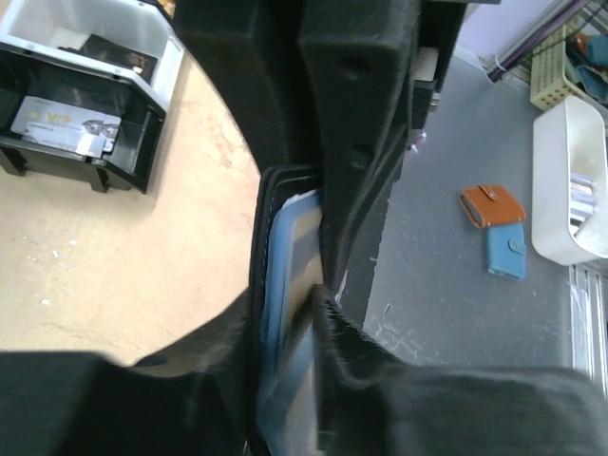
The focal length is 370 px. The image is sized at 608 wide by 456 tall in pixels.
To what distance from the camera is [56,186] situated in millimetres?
440

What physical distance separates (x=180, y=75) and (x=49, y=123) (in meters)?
0.189

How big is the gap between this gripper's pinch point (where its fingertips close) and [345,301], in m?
0.379

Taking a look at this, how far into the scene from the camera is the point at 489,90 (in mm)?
782

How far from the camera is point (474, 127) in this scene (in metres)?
0.726

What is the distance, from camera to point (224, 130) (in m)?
0.542

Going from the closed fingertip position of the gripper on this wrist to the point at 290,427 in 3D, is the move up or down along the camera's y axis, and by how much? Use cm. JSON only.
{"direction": "down", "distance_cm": 4.1}

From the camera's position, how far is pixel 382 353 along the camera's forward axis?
8.2cm

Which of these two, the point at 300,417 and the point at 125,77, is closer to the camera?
the point at 300,417

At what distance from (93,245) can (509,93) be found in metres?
0.849

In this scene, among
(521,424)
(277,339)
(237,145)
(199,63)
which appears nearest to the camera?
(521,424)

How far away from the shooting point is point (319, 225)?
0.135m

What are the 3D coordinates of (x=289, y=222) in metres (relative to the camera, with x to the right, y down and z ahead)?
(-0.006, -0.002, 0.107)

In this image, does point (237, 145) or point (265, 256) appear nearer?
point (265, 256)

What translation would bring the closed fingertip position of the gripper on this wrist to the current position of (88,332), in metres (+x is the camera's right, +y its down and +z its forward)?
(-0.236, 0.087, 0.257)

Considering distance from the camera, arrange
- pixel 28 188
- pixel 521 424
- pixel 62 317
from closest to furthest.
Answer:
pixel 521 424
pixel 62 317
pixel 28 188

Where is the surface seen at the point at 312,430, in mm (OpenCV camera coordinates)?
(1, 79, 144)

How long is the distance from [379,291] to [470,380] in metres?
0.520

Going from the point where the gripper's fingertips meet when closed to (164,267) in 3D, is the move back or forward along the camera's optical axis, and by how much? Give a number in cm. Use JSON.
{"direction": "forward", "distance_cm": 30.6}

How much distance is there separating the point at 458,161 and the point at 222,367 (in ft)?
2.270

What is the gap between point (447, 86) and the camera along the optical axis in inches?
29.04

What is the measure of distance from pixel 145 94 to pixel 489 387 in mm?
507

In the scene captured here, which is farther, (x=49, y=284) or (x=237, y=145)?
(x=237, y=145)

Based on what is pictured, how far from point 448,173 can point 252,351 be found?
631 millimetres

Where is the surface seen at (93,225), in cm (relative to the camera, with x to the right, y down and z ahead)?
(-25.9, -0.7, 44.1)

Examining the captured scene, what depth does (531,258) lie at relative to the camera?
667 mm

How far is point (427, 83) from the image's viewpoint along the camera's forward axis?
122 millimetres
